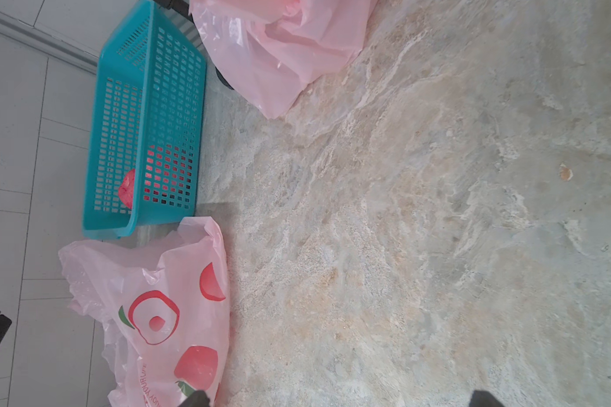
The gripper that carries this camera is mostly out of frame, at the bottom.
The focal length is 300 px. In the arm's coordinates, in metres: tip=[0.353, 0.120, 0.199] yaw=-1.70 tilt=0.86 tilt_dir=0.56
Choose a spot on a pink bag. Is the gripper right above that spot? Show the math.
Pink bag: pixel (279, 11)
Spot straight below the gripper: (477, 331)
Error right in the picture ≈ -0.123 m
Error up in the picture ≈ 0.262 m
Picture right, in the arm's axes = (cos(yaw), sin(yaw)) = (cos(-1.70), sin(-1.70)) = (-0.129, -0.992)
Picture up, in the arm's axes = (-sin(yaw), cos(yaw)) = (0.992, -0.129)
Move = error right * picture right + error up * picture up = -0.123 * (-0.129, -0.992) + 0.262 * (0.992, -0.129) = (0.276, 0.088) m
Goal = tip + move = (0.353, 0.120) + (0.276, 0.088) = (0.629, 0.208) m
Length of the move = sqrt(0.276^2 + 0.088^2) = 0.290 m
Lined up (within 0.02 m)? 0.290 >= 0.02, so no
